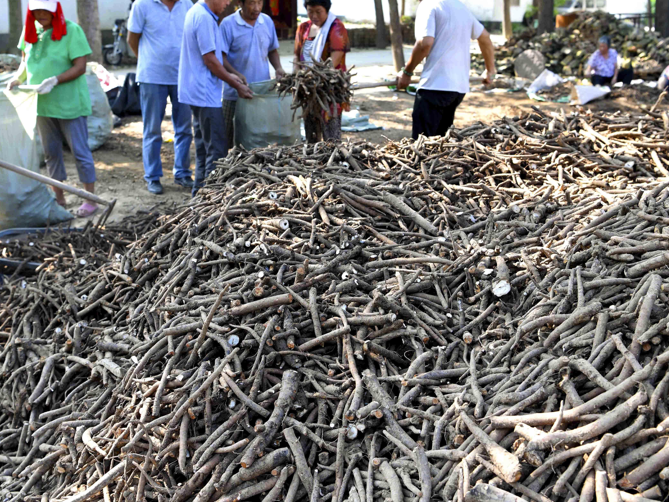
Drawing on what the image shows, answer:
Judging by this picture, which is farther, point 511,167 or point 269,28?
point 269,28

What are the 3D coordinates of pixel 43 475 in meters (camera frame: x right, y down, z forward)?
(-1.31, 1.01, 2.84)

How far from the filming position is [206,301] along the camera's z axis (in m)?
3.05

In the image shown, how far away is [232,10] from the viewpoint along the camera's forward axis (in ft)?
54.0

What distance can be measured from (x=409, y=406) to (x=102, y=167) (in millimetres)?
5769

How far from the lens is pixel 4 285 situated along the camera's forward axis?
4304mm

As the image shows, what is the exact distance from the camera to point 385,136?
7.52 m

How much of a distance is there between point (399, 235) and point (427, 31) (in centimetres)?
249

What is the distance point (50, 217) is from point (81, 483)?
11.1 feet

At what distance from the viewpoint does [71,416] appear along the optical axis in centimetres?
298

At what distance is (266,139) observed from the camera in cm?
595

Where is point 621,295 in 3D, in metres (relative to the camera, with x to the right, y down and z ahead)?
(1.20, 0.19, 2.61)

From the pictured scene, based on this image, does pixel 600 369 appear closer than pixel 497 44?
Yes

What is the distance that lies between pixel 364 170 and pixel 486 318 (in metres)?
1.82

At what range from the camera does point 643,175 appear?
4389 millimetres

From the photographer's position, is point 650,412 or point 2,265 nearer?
point 650,412

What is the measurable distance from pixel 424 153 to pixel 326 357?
2.40 m

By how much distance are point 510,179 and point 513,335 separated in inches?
78.4

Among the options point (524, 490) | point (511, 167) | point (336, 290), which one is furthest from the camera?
point (511, 167)

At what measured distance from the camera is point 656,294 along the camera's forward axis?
243 cm

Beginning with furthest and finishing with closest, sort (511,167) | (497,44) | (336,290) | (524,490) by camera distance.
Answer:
(497,44)
(511,167)
(336,290)
(524,490)

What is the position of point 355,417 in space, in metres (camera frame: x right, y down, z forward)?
(0.08, 0.67, 2.51)

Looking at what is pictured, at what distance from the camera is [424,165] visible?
4.50 metres
